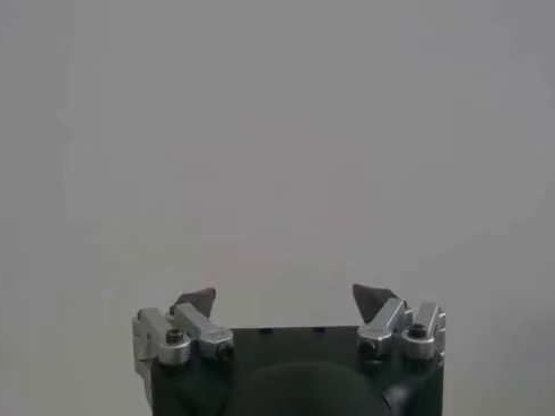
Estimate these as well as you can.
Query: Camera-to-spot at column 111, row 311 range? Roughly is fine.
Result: around 43 centimetres
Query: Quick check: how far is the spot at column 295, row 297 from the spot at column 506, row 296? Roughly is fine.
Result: around 26 centimetres
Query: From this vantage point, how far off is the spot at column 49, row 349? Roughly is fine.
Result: around 43 centimetres
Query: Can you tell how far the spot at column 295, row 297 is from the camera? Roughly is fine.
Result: around 45 centimetres
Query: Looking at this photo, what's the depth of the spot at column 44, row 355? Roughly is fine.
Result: around 43 centimetres
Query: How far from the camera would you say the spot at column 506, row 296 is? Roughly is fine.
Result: around 46 centimetres
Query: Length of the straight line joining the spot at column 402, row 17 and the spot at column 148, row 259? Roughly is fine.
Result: around 42 centimetres
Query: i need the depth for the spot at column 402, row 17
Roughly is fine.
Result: around 45 centimetres
